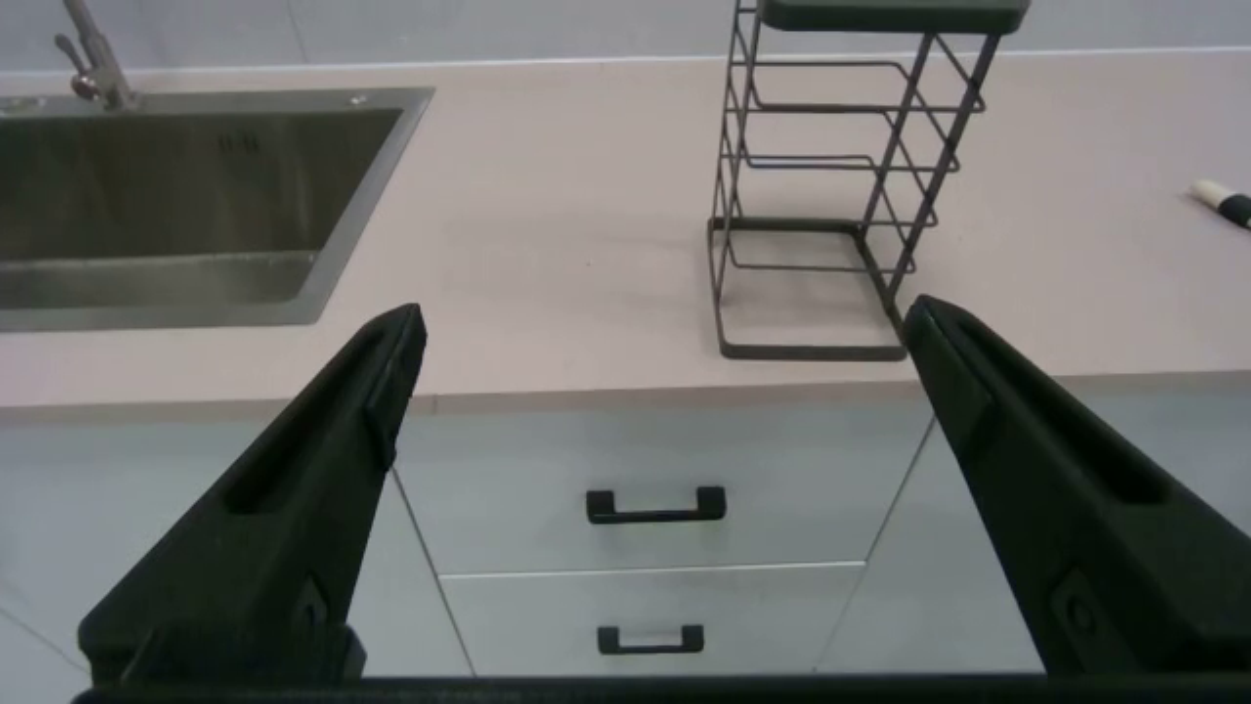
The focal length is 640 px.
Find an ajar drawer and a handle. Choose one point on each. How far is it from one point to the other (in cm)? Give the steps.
Ajar drawer: pixel (724, 618), depth ≈ 61.0 cm
Handle: pixel (710, 495), depth ≈ 46.4 cm
Offset across the image ≈ 15.2 cm
Depth offset = 61.0 - 46.4 = 14.6 cm
Distance = √(offset across the image² + depth offset²) = √(15.2² + 14.6²) = 21.1 cm
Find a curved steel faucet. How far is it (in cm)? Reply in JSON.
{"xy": [98, 81], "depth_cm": 65.7}
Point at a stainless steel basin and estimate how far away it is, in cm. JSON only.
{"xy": [188, 204], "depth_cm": 72.2}
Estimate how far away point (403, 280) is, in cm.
45.1
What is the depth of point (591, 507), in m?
0.46
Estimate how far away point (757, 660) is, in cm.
68.1
